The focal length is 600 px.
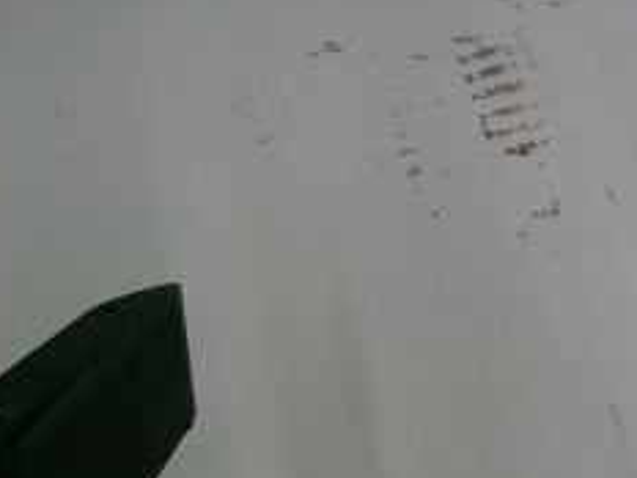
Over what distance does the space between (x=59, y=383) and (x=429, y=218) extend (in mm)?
209

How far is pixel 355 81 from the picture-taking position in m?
0.288

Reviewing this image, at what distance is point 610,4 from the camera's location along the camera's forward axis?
0.310 m

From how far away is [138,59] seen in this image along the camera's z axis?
0.289 m

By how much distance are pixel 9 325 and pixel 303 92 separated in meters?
0.154

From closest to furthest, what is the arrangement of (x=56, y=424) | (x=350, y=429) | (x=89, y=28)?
1. (x=56, y=424)
2. (x=350, y=429)
3. (x=89, y=28)

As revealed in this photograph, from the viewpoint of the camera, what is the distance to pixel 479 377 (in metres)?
0.237

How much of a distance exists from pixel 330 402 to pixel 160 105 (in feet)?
0.493

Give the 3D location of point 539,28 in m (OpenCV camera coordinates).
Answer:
(0.115, -0.110, 0.303)

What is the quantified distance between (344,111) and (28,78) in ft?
0.448

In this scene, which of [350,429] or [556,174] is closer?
[350,429]

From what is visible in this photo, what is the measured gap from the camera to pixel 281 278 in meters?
0.252

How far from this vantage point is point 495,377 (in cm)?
23.7

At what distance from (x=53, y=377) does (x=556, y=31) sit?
304mm

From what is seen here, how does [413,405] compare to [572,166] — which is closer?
[413,405]

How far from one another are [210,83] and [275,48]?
0.036 metres

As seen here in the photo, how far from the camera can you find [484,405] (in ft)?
0.766

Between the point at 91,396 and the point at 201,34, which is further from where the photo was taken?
the point at 201,34

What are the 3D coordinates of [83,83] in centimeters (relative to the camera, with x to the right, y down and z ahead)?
(-10.1, -6.7, 28.4)

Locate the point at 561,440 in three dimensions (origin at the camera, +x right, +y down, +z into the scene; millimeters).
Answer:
(99, 83, 228)

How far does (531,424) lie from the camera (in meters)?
0.230

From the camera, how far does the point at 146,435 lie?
0.278 ft

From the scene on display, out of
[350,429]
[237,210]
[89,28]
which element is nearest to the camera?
[350,429]
